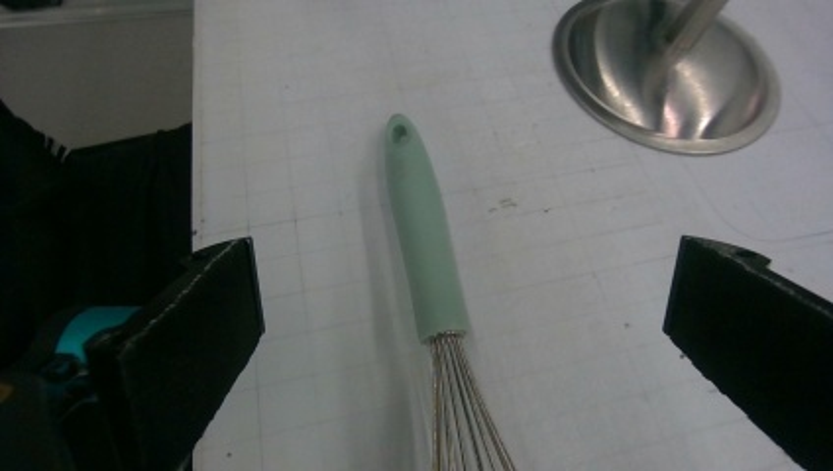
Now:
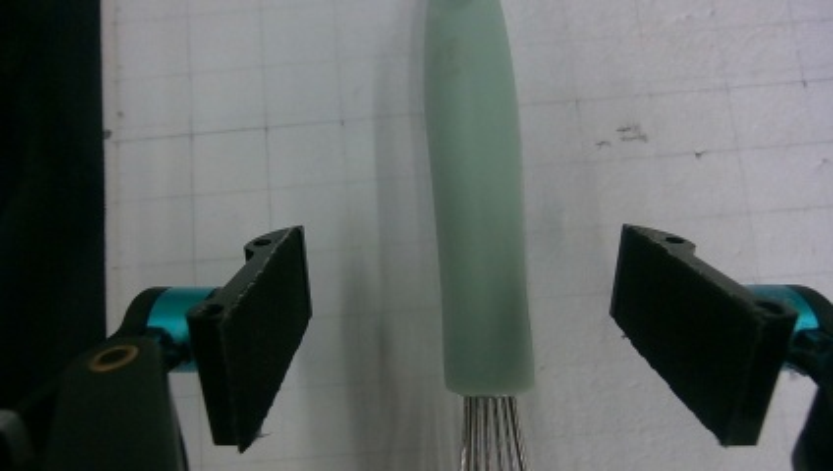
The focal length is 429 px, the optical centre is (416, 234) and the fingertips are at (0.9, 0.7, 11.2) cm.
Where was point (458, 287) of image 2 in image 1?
[419, 280]
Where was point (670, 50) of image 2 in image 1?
[520, 160]
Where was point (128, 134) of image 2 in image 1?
[208, 231]
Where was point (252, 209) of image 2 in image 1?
[289, 266]
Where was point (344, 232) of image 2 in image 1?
[347, 273]
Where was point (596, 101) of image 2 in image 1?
[484, 188]
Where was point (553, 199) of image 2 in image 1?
[469, 242]
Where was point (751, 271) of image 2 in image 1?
[590, 268]
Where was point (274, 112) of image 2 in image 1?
[299, 211]
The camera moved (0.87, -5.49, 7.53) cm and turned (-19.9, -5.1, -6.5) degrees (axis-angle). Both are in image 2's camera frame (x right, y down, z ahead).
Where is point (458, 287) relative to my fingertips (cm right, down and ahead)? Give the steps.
In image 1: (419, 280)
Lens distortion: small
With the camera's turn undone = (419, 280) rotated by (19.9, 5.1, 6.5) degrees = (461, 131)
Parallax in y = 131 − 287 = -156 px
Pixels from centre = 131 − 234 = -103 px
Depth = (focal length × move down − pixels from centre × move ahead) ÷ parallax = (429 × (-5.49) − (-103) × 7.53) ÷ (-156) = (-2355.21 − (-775.59)) ÷ (-156) = -1579.62 ÷ (-156) = 10.1 cm
Right of the camera = (x − centre x) × depth ÷ focal length = (458 − 416) × 10.1 ÷ 429 = 1.0 cm
Down from the camera = (y − centre y) × depth ÷ focal length = (287 − 234) × 10.1 ÷ 429 = 1.2 cm
Offset = (right, down, depth) − fingertips = (1.0, 1.2, 10.1) − (0.9, 0.7, 11.2) = (0.1, 0.5, -1.1) cm
If I closed now, would that point be between the fingertips? yes
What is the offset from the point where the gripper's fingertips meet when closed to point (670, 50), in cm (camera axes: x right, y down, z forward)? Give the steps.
In image 1: (520, 160)
Lens distortion: small
With the camera's turn undone = (520, 160) rotated by (19.9, 5.1, 6.5) degrees = (597, 2)
Parallax in x = 597 − 670 = -73 px
Pixels from centre = 597 − 416 = 181 px
Depth = (focal length × move right − pixels from centre × move ahead) ÷ parallax = (429 × 0.87 − 181 × 7.53) ÷ (-73) = (373.23 − 1362.93) ÷ (-73) = -989.7 ÷ (-73) = 13.6 cm
Right of the camera ≈ 8.2 cm
Down from the camera ≈ -5.9 cm
Offset = (right, down, depth) − fingertips = (8.2, -5.9, 13.6) − (0.9, 0.7, 11.2) = (7.3, -6.6, 2.4) cm
If I closed now, would that point be between the fingertips? no
